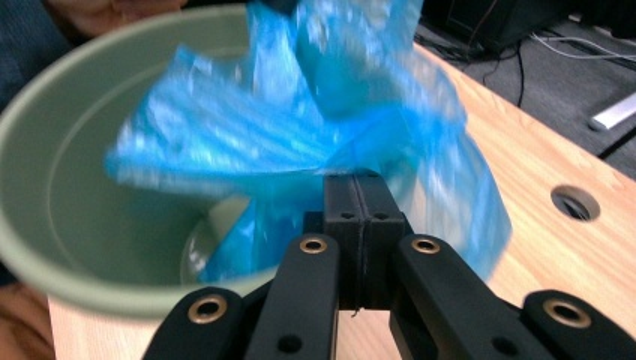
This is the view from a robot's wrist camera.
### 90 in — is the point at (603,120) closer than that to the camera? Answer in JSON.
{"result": true}

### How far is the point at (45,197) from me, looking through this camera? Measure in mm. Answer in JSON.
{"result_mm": 164}

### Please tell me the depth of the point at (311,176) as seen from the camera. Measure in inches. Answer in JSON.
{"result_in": 4.5}

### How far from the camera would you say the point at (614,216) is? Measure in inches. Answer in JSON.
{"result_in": 13.9}

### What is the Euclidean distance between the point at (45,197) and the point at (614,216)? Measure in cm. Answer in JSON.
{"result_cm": 50.1}

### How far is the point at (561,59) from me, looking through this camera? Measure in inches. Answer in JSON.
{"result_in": 62.0}

